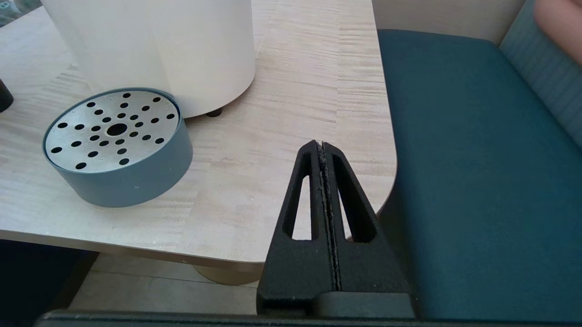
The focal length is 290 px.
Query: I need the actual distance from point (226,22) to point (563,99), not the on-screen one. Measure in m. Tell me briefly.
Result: 0.968 m
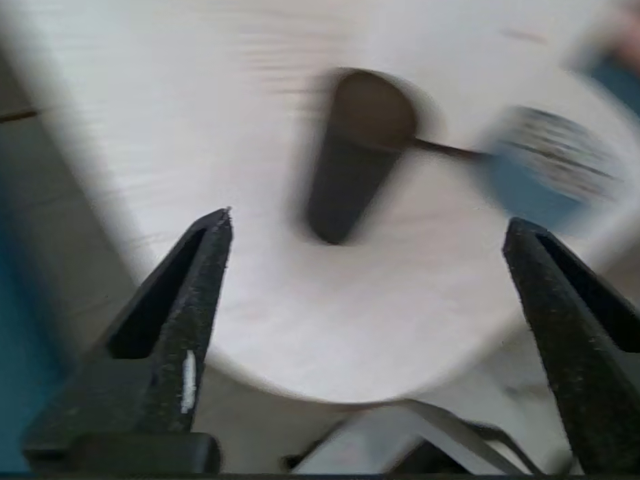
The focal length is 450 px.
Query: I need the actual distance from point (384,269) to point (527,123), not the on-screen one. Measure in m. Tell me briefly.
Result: 0.219 m
